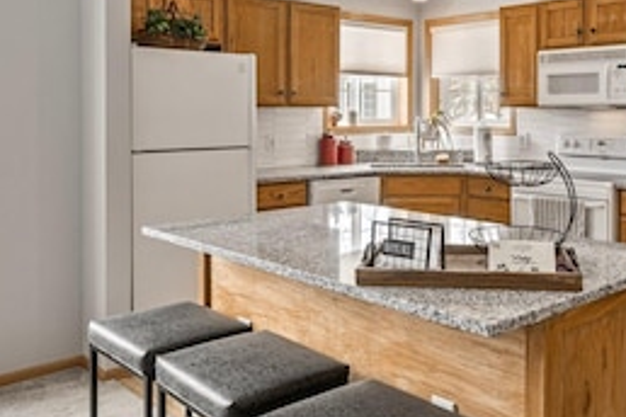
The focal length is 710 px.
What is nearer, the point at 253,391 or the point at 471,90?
the point at 253,391

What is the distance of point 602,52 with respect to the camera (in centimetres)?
451

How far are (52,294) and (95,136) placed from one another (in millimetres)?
851

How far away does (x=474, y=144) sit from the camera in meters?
5.79

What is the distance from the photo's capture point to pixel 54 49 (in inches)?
151

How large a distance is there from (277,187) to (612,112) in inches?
95.6

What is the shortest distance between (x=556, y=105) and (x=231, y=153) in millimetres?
2331

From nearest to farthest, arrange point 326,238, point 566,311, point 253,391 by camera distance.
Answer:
point 566,311 → point 253,391 → point 326,238

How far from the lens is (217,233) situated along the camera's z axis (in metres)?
2.58

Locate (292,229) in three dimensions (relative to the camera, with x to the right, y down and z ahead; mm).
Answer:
(-61, 65, 2609)

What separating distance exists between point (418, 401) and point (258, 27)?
3.60 metres

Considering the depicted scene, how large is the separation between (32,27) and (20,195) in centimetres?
85

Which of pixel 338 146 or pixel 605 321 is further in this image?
pixel 338 146

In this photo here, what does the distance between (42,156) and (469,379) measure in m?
2.77

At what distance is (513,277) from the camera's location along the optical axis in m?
1.73

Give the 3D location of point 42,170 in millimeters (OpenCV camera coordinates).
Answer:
(-1353, -215, 3889)

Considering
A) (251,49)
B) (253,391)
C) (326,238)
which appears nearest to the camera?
(253,391)

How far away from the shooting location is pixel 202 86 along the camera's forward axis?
405 cm

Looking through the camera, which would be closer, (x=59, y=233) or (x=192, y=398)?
(x=192, y=398)

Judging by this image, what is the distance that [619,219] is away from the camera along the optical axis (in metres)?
4.17

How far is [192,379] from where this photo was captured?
7.00 ft

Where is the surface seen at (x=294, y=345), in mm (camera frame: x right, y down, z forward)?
(-42, 414, 2290)

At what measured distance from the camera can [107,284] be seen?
3.88 meters
